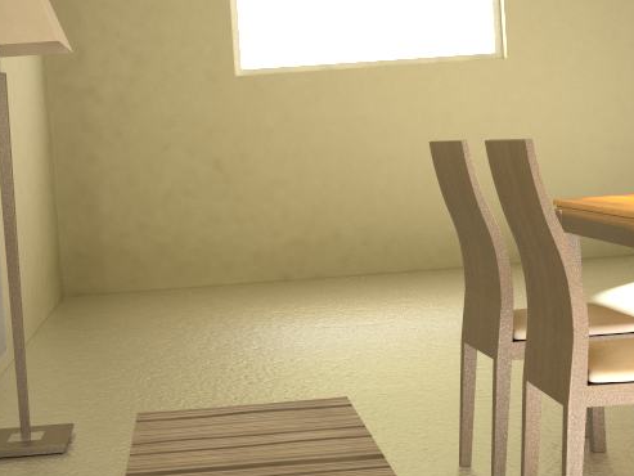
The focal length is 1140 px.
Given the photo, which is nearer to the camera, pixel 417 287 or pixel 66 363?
pixel 66 363

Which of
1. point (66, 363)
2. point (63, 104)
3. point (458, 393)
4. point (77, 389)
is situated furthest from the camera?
point (63, 104)

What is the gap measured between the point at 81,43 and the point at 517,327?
561cm

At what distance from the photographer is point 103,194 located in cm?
828

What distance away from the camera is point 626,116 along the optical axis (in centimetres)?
868

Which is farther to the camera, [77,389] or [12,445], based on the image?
[77,389]

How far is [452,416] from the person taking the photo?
426cm

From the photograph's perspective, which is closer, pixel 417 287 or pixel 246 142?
pixel 417 287

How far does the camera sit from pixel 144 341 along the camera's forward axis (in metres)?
6.22

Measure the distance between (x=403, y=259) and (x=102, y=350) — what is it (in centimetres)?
314

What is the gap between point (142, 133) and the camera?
326 inches

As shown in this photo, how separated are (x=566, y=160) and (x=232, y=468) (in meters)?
5.54

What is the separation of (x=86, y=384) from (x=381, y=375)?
134 cm

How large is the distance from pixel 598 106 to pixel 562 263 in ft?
20.5

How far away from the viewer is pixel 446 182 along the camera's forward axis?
3476 mm

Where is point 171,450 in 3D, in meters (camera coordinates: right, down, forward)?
(-0.51, 0.74, 3.97)

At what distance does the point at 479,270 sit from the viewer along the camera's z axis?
11.3ft

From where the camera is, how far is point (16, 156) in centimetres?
638

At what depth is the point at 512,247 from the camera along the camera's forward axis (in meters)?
8.66

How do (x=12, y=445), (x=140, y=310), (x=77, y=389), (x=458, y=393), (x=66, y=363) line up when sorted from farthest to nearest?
1. (x=140, y=310)
2. (x=66, y=363)
3. (x=77, y=389)
4. (x=458, y=393)
5. (x=12, y=445)

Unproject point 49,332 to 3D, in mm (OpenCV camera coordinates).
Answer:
(-1590, 563, 6717)

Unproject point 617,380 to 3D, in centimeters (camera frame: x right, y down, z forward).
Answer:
(69, 33, 271)

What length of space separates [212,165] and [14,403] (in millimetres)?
3742
